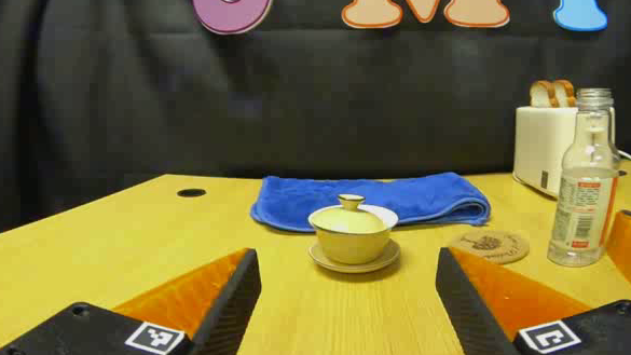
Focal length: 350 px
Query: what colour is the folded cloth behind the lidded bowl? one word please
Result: blue
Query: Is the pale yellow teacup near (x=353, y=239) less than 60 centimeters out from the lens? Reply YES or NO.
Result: YES.
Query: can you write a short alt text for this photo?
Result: a robot gripper faces a small lidded bowl on a saucer, with a few other items around it on a table.
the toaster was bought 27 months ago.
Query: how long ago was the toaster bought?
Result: the toaster was bought 27 months ago.
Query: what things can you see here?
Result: there's a lidded bowl on a saucer, a folded towel, a round coaster, a glass bottle, a toaster with bread in it, a table, a dark curtain and two gripper fingers.
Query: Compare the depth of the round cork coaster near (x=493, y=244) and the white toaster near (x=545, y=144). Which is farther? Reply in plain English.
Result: Farther: the white toaster
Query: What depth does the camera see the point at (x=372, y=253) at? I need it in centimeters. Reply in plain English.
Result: Its depth is about 32.1 centimeters.
